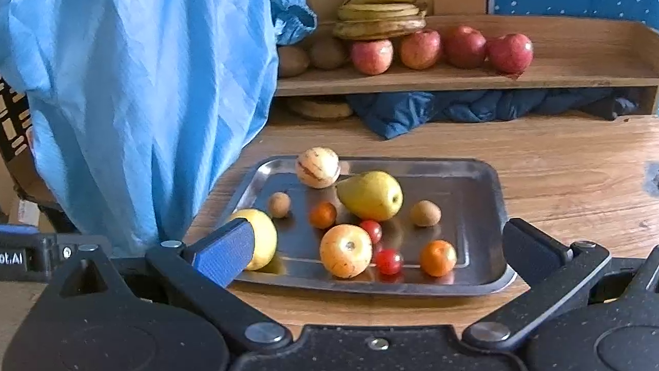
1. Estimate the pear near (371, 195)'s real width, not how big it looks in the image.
It measures about 6.1 centimeters.
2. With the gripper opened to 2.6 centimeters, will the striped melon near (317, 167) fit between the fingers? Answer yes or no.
No
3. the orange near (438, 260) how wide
I'd put it at 3.2 centimeters.
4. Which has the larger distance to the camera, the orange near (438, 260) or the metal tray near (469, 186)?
That's the metal tray.
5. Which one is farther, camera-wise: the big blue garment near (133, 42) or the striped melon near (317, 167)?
The more distant is the striped melon.
